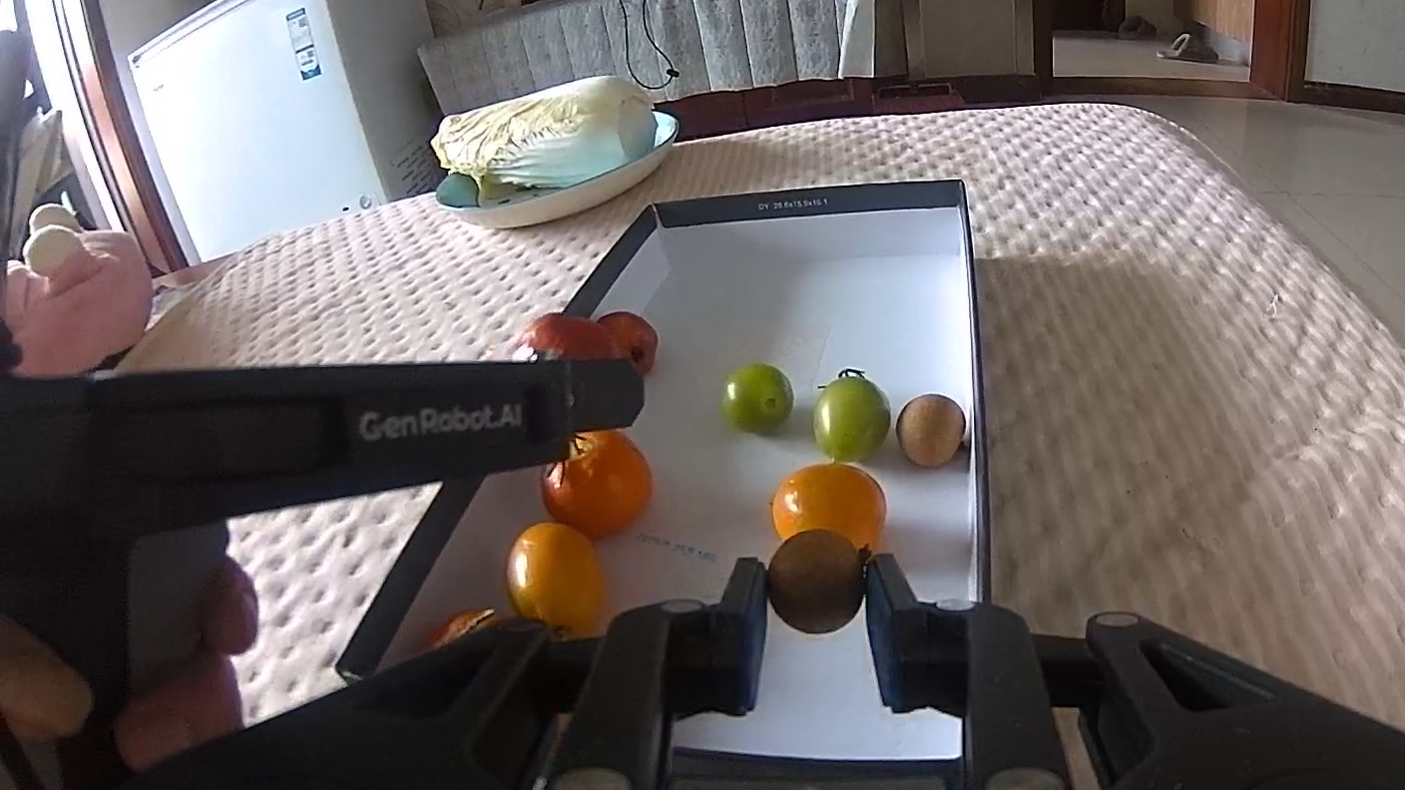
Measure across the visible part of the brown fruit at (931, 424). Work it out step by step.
True size ~ 2.5 cm
Endpoints: (931, 394), (931, 467)
Apparent size = 467 - 394 = 73 px
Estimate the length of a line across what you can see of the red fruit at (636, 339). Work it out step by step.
True size ~ 2.8 cm
Endpoints: (613, 313), (655, 360)
Apparent size = sqrt((655 - 613)**2 + (360 - 313)**2) = 63 px
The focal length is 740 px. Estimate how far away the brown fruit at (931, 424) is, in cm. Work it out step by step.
Depth = focal length * true size / apparent size = 740 * 2.5 / 73 = 25.3 cm
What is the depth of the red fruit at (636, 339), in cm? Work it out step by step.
Depth = focal length * true size / apparent size = 740 * 2.8 / 63 = 32.9 cm
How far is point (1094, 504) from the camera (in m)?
0.24
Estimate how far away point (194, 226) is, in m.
1.64
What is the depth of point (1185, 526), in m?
0.22
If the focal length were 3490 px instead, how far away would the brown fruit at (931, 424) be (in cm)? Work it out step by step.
Depth = focal length * true size / apparent size = 3490 * 2.5 / 73 = 119.5 cm
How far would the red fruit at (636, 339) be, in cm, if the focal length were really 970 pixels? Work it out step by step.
Depth = focal length * true size / apparent size = 970 * 2.8 / 63 = 43.1 cm
